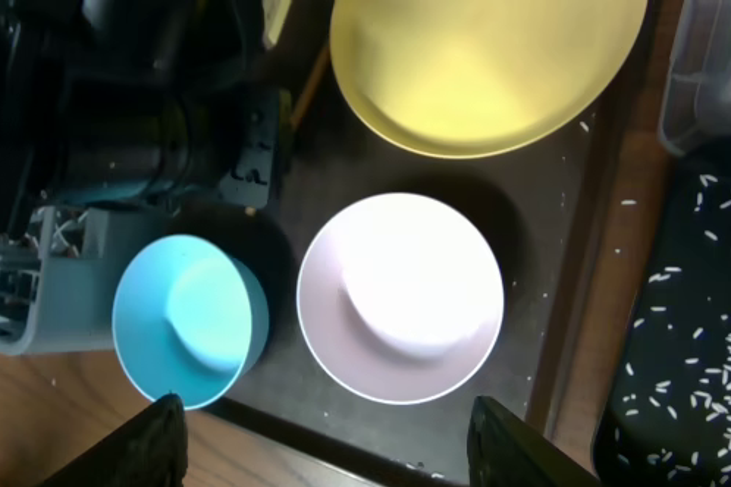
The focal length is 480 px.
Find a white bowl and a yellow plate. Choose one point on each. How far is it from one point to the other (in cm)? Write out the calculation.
White bowl: at (399, 288), depth ≈ 30.8 cm
Yellow plate: at (467, 74), depth ≈ 30.5 cm
Difference in the image plane ≈ 14.4 cm
Depth difference = 30.8 - 30.5 = 0.3 cm
Distance = sqrt(difference in the image plane^2 + depth difference^2) = sqrt(14.4^2 + 0.3^2) = 14.4 cm
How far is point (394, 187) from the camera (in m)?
0.323
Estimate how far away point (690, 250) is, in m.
0.257
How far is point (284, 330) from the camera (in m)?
0.348
